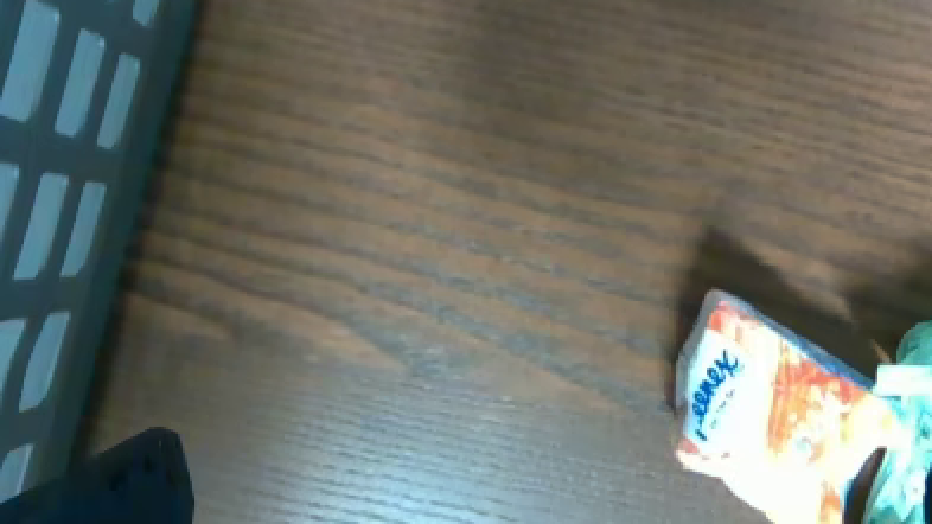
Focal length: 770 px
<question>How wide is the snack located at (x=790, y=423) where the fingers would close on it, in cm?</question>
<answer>5.8 cm</answer>
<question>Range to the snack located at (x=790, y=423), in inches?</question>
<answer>8.5 in</answer>
